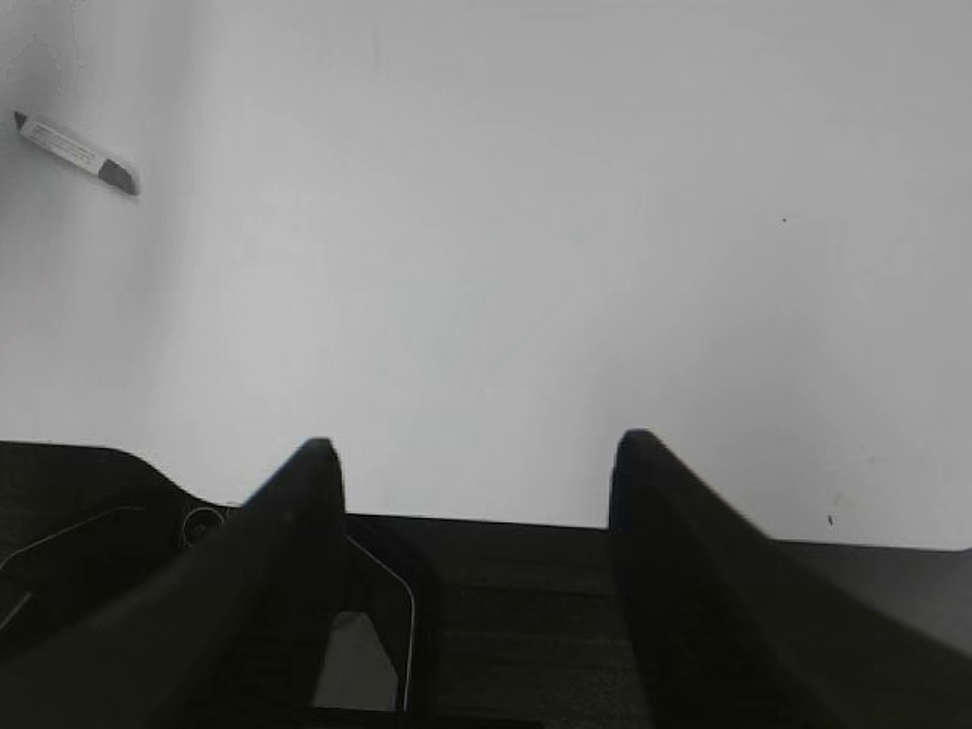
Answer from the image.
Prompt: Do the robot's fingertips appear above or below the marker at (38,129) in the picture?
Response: below

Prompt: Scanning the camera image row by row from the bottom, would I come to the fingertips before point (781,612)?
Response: no

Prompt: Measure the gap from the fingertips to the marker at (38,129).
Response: 13.9 inches

